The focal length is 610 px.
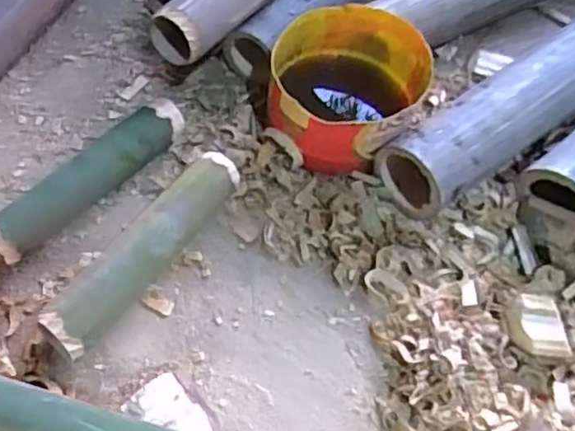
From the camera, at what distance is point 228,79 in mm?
688

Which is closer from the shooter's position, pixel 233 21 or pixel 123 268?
pixel 123 268

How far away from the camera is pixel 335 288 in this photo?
58.6cm

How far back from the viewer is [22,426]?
0.393 meters

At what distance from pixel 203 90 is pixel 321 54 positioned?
135mm

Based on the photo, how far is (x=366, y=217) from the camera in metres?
0.605

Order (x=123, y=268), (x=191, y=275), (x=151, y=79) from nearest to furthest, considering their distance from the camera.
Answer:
1. (x=123, y=268)
2. (x=191, y=275)
3. (x=151, y=79)

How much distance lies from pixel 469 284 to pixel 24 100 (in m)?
0.493

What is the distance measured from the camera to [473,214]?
624 mm

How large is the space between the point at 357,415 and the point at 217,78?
1.240 feet

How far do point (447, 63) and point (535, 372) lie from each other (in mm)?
345

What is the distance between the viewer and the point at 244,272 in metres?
0.583

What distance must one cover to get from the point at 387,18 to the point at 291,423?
1.269ft

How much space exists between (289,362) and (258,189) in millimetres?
170

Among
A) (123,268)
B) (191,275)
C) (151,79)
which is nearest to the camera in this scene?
(123,268)

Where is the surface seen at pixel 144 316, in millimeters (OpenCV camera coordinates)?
(-130, 91, 551)

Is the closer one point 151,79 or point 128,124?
point 128,124

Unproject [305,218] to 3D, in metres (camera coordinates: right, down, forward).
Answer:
(0.014, 0.002, 0.613)

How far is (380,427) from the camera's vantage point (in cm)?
53.8

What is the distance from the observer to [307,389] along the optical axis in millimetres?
543

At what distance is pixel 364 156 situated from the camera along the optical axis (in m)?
0.613

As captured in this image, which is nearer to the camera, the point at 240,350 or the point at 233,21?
the point at 240,350

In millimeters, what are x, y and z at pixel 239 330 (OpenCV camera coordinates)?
(-45, 101, 558)
